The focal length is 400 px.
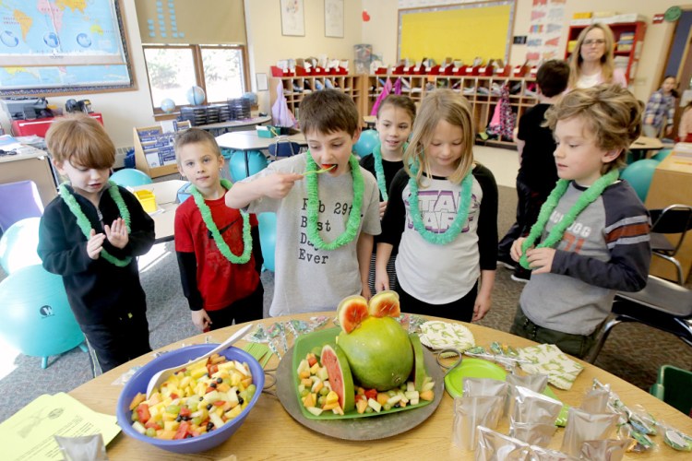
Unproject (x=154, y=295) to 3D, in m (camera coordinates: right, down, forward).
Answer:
(-1.62, 0.55, 3.36)

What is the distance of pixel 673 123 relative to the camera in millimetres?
6781

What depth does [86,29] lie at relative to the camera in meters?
5.76

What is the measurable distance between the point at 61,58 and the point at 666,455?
739 cm

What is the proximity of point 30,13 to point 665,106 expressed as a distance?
965cm

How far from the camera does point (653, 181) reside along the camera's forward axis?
11.3 feet

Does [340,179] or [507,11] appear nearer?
[340,179]

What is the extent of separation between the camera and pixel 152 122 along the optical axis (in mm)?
6863

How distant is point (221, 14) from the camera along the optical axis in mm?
7371

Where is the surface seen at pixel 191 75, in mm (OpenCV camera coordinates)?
(-2896, -2913, 7418)

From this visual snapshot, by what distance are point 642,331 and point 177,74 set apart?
25.2ft

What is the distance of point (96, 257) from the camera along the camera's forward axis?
5.07ft

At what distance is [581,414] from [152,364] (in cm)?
101

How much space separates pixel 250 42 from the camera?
26.0 feet

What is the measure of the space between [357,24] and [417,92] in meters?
2.56

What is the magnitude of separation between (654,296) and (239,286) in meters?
2.28

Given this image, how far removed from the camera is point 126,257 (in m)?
1.74

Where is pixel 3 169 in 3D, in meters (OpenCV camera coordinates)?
(-3.14, -0.56, 3.62)

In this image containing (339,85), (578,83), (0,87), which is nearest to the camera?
(578,83)

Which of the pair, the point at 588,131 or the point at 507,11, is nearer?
the point at 588,131

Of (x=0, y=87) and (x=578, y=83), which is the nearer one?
(x=578, y=83)

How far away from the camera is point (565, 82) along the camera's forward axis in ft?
10.1

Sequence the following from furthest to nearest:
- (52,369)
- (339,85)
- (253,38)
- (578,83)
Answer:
(339,85) → (253,38) → (578,83) → (52,369)
